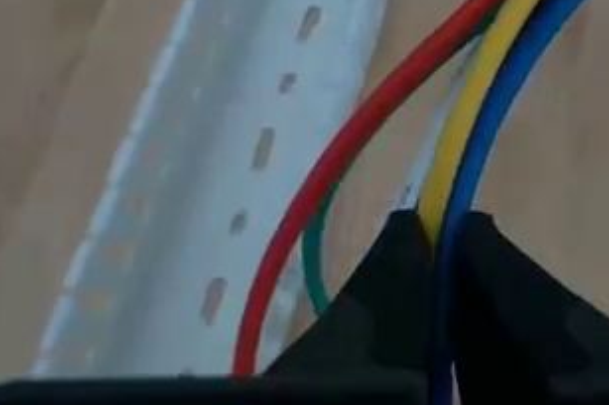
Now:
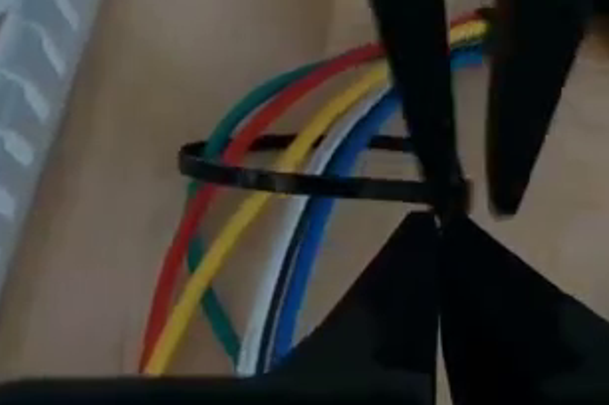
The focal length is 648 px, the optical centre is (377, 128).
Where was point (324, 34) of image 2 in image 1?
[581, 32]
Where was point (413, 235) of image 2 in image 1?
on the gripper
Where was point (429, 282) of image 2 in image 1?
on the gripper
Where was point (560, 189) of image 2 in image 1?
out of view
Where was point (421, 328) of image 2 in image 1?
on the gripper
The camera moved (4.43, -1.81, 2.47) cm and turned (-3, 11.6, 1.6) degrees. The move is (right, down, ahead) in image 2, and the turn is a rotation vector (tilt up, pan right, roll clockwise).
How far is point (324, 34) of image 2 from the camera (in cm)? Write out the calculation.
Match in image 1: (581, 32)
Lens distortion: small
With the camera's turn undone = (581, 32) rotated by (3, -11.6, -1.6) degrees = (442, -2)
Shift in x = 442 − 324 = 118 px
Pixels from centre = 442 − 377 = 65 px
Depth = (focal length × move right − pixels from centre × move ahead) ÷ shift = (648 × 4.43 − 65 × 2.47) ÷ 118 = (2870.64 − 160.55) ÷ 118 = 2710.09 ÷ 118 = 23.0 cm
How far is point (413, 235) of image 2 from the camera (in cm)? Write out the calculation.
Match in image 1: it moves with the camera, so can't triangulate
Depth ≈ 9.4 cm
